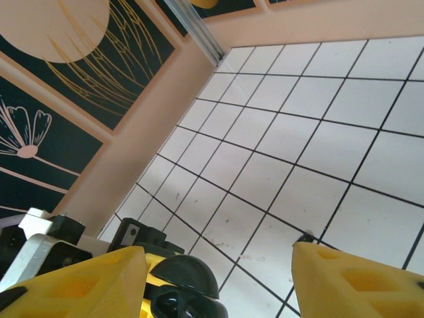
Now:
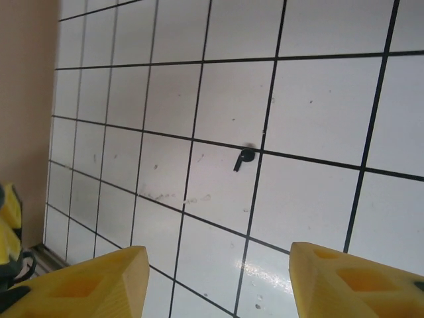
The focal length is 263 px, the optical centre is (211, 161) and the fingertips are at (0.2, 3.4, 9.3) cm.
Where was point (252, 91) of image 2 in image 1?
[326, 197]
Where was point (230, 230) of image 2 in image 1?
[272, 292]
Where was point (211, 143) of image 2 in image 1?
[280, 220]
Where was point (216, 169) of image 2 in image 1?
[278, 241]
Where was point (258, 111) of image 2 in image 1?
[326, 212]
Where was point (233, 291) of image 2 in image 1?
out of view
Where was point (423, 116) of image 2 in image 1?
out of view
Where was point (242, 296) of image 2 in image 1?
out of view
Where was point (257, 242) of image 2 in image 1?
[292, 310]
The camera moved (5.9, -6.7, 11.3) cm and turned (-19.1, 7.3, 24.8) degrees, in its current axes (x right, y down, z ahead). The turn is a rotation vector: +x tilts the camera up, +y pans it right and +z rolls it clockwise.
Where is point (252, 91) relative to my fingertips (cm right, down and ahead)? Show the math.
In image 1: (326, 197)
Lens distortion: small
Without the rotation = (326, 197) rotated by (19.1, -7.3, -24.8) degrees = (278, 67)
Parallax in x = 278 - 252 = 26 px
Pixels from centre = 278 - 211 = 67 px
Depth = (focal length * move right - pixels from centre * move ahead) / parallax = (263 * 5.9 - 67 * 11.3) / 26 = (1551.7 - 757.1) / 26 = 794.6 / 26 = 30.6 cm
Right of the camera = (x - centre x) * depth / focal length = (252 - 211) * 30.6 / 263 = 4.8 cm
Down from the camera = (y - centre y) * depth / focal length = (91 - 161) * 30.6 / 263 = -8.1 cm
Offset = (right, down, depth) - fingertips = (4.8, -8.1, 30.6) - (0.2, 3.4, 9.3) = (4.6, -11.5, 21.3) cm
Between the fingers? no
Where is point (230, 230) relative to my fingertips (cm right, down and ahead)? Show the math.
In image 1: (272, 292)
Lens distortion: small
Without the rotation = (272, 292) rotated by (19.1, -7.3, -24.8) degrees = (261, 170)
Parallax in y = 170 - 230 = -60 px
Pixels from centre = 170 - 161 = 9 px
Depth = (focal length * move down - pixels from centre * move ahead) / parallax = (263 * (-6.7) - 9 * 11.3) / (-60) = (-1762.1 - 101.7) / (-60) = -1863.8 / (-60) = 31.1 cm
Right of the camera = (x - centre x) * depth / focal length = (230 - 211) * 31.1 / 263 = 2.2 cm
Down from the camera = (y - centre y) * depth / focal length = (230 - 161) * 31.1 / 263 = 8.2 cm
Offset = (right, down, depth) - fingertips = (2.2, 8.2, 31.1) - (0.2, 3.4, 9.3) = (2.0, 4.8, 21.8) cm
Between the fingers? no
